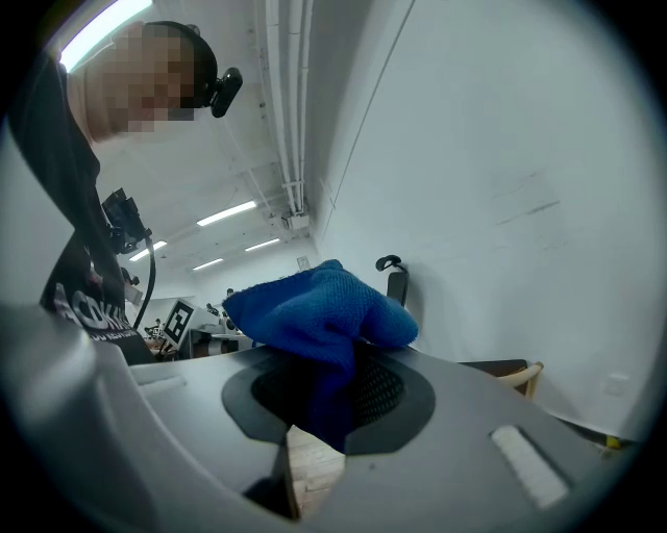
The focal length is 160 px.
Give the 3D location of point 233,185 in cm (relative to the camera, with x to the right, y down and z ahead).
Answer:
(-215.7, -166.1, 296.8)

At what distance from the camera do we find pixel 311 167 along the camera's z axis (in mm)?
2909

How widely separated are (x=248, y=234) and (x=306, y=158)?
11.979ft

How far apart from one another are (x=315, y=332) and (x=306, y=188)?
415.4 cm

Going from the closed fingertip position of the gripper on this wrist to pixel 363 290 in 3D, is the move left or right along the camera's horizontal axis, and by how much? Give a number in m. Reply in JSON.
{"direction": "right", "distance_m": 0.024}

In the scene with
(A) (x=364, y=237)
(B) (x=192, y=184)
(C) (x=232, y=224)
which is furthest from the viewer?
(C) (x=232, y=224)

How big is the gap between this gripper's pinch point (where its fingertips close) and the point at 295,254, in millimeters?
5959

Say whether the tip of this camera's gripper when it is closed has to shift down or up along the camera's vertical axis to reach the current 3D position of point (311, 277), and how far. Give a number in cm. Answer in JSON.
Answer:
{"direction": "up", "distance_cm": 4.3}

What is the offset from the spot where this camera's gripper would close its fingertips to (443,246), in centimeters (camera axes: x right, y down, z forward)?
(66.1, -13.9, 70.1)

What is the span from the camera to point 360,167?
1.37 metres

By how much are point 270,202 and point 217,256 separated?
3302 millimetres

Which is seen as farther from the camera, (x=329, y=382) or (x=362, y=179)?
(x=362, y=179)

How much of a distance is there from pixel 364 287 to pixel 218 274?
7148 millimetres

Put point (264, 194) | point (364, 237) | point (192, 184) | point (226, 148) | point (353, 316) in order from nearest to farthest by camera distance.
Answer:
point (353, 316) → point (364, 237) → point (226, 148) → point (192, 184) → point (264, 194)

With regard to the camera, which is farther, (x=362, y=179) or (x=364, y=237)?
(x=364, y=237)

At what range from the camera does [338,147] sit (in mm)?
1589

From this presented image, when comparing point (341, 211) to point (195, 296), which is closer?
point (341, 211)

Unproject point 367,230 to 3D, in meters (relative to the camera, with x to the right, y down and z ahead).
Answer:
(0.399, -0.338, 1.712)

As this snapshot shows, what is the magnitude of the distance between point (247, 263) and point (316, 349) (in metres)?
6.51

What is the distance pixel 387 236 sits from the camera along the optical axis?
1.37m

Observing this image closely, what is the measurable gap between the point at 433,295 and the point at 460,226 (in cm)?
55.3

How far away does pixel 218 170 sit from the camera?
2417mm

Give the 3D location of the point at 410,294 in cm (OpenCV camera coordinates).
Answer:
(69.0, 29.3, 128.5)

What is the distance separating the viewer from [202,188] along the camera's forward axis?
2.61 metres

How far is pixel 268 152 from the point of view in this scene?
8.440ft

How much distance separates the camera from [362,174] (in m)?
1.39

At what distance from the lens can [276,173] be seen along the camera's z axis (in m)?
3.18
